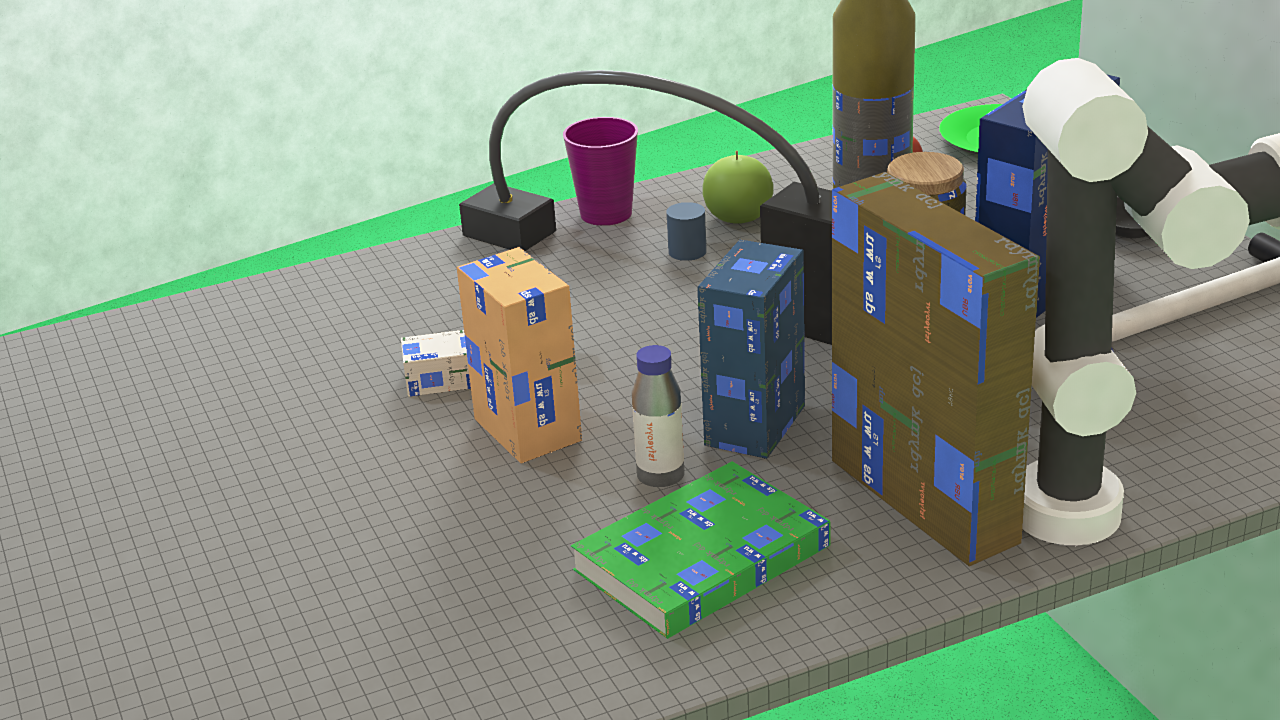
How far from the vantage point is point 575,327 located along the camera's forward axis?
189.0cm

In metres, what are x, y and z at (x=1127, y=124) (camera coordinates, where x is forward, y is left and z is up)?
(1.340, -0.356, 0.172)

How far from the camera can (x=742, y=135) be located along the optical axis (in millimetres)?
4448

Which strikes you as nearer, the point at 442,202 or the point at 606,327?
the point at 606,327

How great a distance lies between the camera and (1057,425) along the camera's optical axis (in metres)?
1.493

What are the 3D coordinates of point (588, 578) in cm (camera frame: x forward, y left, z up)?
(152.4, 4.3, -18.1)

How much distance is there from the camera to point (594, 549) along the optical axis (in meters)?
1.518

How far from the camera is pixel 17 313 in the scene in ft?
12.434

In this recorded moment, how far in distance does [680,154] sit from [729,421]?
9.076ft

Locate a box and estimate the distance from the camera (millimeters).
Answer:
(520, 353), 1625 millimeters

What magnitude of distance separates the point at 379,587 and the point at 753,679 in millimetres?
333

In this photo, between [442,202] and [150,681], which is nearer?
[150,681]

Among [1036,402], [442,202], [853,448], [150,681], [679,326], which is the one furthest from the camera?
[442,202]

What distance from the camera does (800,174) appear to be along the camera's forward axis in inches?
69.45

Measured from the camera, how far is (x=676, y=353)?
1.834m

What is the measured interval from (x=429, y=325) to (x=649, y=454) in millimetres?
388

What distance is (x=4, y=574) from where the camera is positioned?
1.575m

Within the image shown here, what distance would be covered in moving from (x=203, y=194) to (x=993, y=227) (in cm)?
246.7
